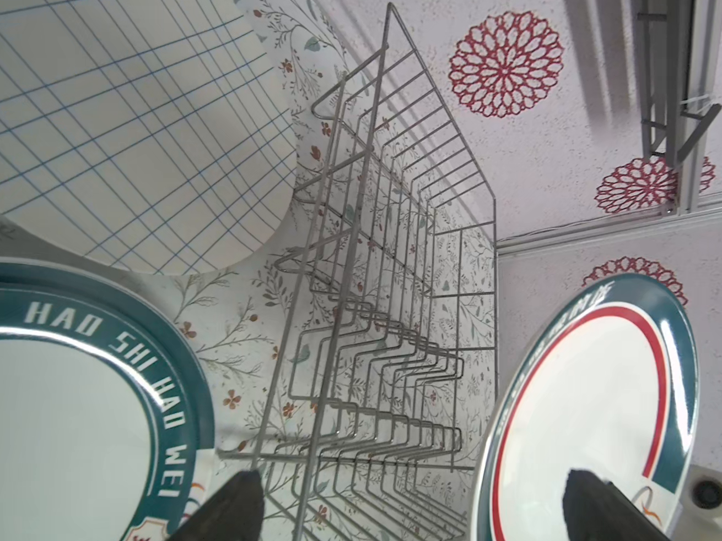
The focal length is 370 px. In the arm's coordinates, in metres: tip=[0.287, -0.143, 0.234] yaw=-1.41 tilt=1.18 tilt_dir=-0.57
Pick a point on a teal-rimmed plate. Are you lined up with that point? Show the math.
Teal-rimmed plate: pixel (65, 412)
Spot straight below the gripper: (72, 445)
Offset right in the image ≈ -0.006 m
Offset up in the image ≈ 0.016 m
Image right, in the arm's axes = (cos(yaw), sin(yaw)) = (cos(-1.41), sin(-1.41)) = (0.160, -0.987)
Image up, in the arm's axes = (-sin(yaw), cos(yaw)) = (0.987, 0.160)
Move = offset right × image right + offset up × image up = -0.006 × (0.160, -0.987) + 0.016 × (0.987, 0.160) = (0.015, 0.008) m
New position = tip + move = (0.287, -0.143) + (0.015, 0.008) = (0.302, -0.135) m
Distance to move = √(0.015² + 0.008²) = 0.017 m
Lined up (within 0.02 m)? 0.017 < 0.02, so yes
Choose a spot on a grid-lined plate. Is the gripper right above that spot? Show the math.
Grid-lined plate: pixel (105, 109)
Spot straight below the gripper: (72, 445)
Offset right in the image ≈ -0.020 m (measured parallel to the ground, though from here the point appears right of the landing spot)
Offset up in the image ≈ 0.195 m
Image right, in the arm's axes = (cos(yaw), sin(yaw)) = (cos(-1.41), sin(-1.41)) = (0.160, -0.987)
Image up, in the arm's axes = (-sin(yaw), cos(yaw)) = (0.987, 0.160)
Move = offset right × image right + offset up × image up = -0.020 × (0.160, -0.987) + 0.195 × (0.987, 0.160) = (0.189, 0.051) m
New position = tip + move = (0.287, -0.143) + (0.189, 0.051) = (0.476, -0.092) m
Distance to move = √(0.189² + 0.051²) = 0.196 m
Lined up (within 0.02 m)? 0.196 ≥ 0.02, so no
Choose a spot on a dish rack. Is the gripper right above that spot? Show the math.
Dish rack: pixel (395, 261)
Spot straight below the gripper: (72, 445)
Offset right in the image ≈ 0.313 m
Offset up in the image ≈ 0.193 m
Image right, in the arm's axes = (cos(yaw), sin(yaw)) = (cos(-1.41), sin(-1.41)) = (0.160, -0.987)
Image up, in the arm's axes = (-sin(yaw), cos(yaw)) = (0.987, 0.160)
Move = offset right × image right + offset up × image up = 0.313 × (0.160, -0.987) + 0.193 × (0.987, 0.160) = (0.241, -0.278) m
New position = tip + move = (0.287, -0.143) + (0.241, -0.278) = (0.528, -0.421) m
Distance to move = √(0.241² + (-0.278)²) = 0.368 m
Lined up (within 0.02 m)? 0.368 ≥ 0.02, so no
